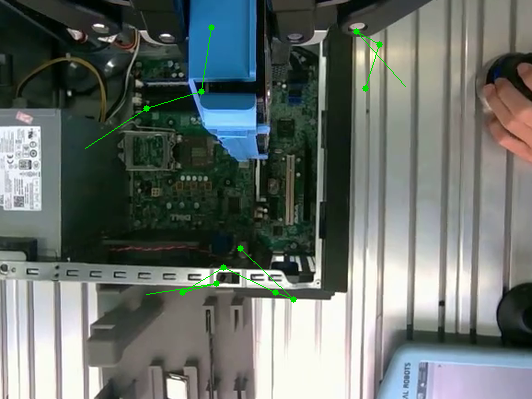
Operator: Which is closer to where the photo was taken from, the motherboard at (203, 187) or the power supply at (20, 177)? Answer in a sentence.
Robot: The power supply is nearer.
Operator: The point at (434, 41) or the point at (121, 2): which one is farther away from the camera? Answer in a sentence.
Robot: The farther one is the point at (434, 41).
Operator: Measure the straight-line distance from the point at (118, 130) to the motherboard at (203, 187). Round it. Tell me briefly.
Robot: Straight line: 12 centimeters.
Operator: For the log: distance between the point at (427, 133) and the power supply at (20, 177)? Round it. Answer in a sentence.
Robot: That's roughly 46 centimeters.
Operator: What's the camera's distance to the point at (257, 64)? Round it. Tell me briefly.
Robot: 12 centimeters, roughly.
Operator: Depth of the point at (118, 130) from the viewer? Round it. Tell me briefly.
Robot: Looks like 44 centimeters.
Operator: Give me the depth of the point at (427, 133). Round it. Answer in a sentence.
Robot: It's roughly 47 centimeters from the lens.
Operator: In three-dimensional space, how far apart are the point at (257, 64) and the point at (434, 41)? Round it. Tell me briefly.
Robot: Estimated: 44 centimeters.
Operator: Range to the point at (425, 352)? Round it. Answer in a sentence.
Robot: The point at (425, 352) sits about 44 centimeters away.
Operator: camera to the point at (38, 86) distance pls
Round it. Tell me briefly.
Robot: Approximately 44 centimeters.
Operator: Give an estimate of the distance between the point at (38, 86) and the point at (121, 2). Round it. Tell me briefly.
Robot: Best guess: 42 centimeters.
